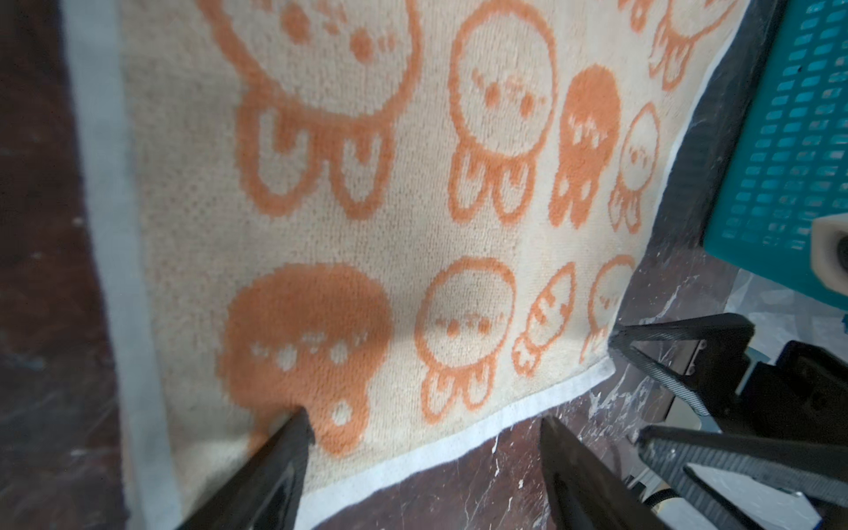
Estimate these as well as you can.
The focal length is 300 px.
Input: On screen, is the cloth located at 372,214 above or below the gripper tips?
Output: In the picture, the cloth located at 372,214 is above the gripper tips.
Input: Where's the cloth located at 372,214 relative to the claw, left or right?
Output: Should be left.
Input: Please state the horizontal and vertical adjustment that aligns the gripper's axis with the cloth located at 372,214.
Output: Move the gripper 1.4 cm to the left and 6.0 cm up.
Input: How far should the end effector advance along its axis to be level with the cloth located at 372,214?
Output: 2.5 cm or so.
